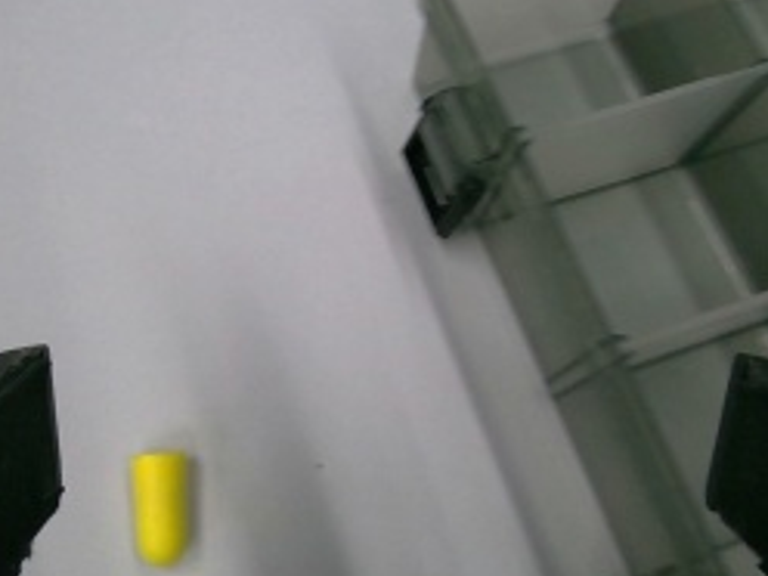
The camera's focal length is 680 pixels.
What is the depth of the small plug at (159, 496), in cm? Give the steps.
True size ≈ 2.4 cm
Edges: (159, 453), (159, 565)
Size in the image = 565 - 453 = 112 px
Distance from the camera = focal length * true size / size in the image = 680 * 2.4 / 112 = 14.6 cm
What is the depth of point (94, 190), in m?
0.184
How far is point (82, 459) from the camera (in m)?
0.162
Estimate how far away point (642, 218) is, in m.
0.183
